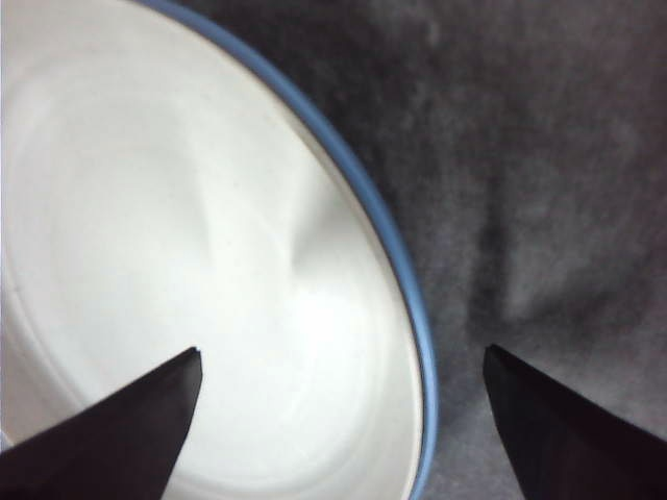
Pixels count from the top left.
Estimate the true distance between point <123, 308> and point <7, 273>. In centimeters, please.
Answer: Looks like 6.3 cm.
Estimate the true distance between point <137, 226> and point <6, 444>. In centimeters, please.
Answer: Looks like 12.1 cm.
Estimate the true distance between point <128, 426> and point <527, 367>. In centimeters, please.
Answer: Looks like 8.4 cm.
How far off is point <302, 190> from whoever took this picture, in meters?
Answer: It's 0.135 m away.
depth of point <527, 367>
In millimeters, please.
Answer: That's 106 mm.
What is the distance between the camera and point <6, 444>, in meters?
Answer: I'd say 0.203 m.
